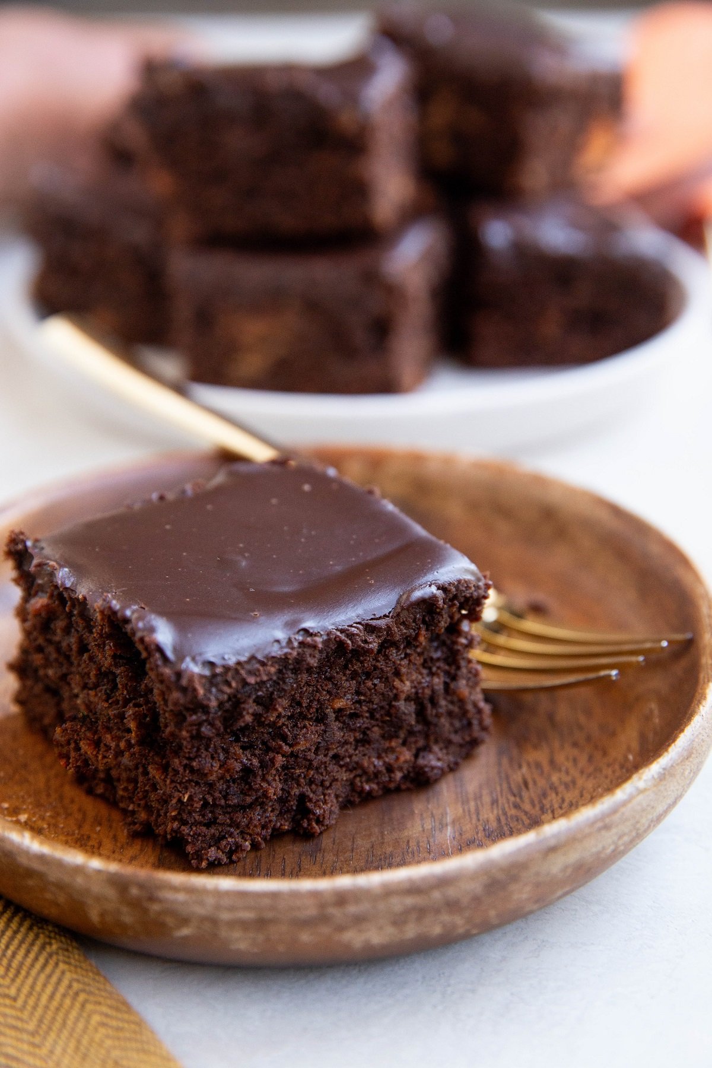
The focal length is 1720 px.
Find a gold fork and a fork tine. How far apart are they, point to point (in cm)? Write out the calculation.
Gold fork: at (499, 625), depth: about 33.1 cm
Fork tine: at (577, 633), depth: about 32.3 cm
Difference across the image: about 1.4 cm
Depth difference = 33.1 - 32.3 = 0.8 cm
Straight-line distance = sqrt(difference across the image^2 + depth difference^2) = sqrt(1.4^2 + 0.8^2) = 1.6 cm
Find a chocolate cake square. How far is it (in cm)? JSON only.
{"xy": [248, 654], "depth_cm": 27.2}
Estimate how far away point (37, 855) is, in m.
0.26
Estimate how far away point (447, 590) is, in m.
0.29
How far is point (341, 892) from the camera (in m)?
0.25
